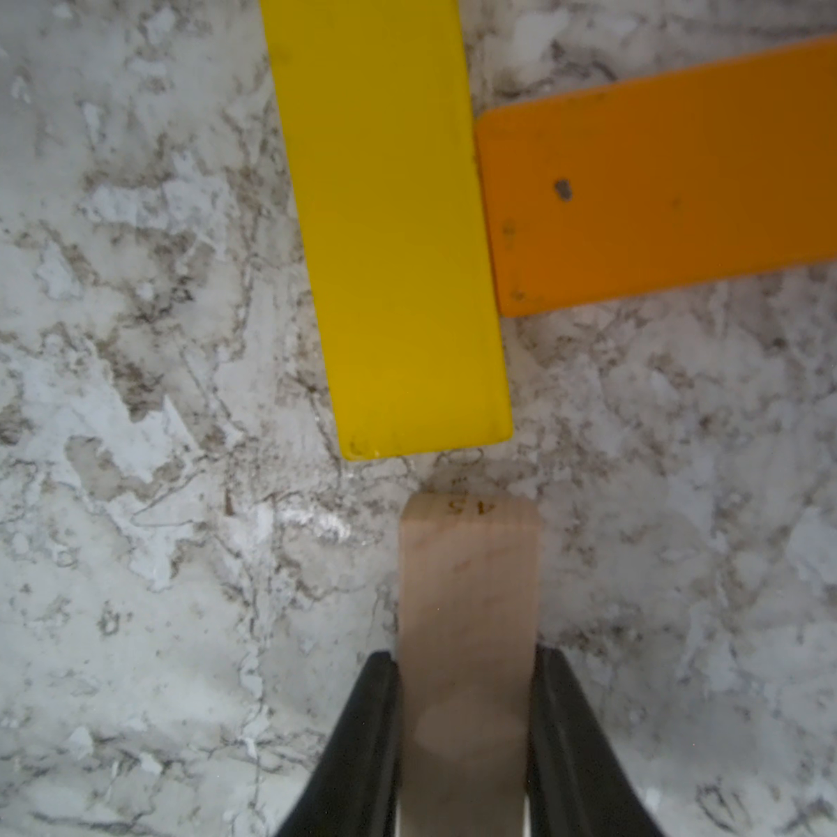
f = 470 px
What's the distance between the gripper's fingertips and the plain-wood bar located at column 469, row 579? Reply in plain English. The Euclidean distance from the gripper fingertips to the plain-wood bar located at column 469, row 579 is 2.8 cm.
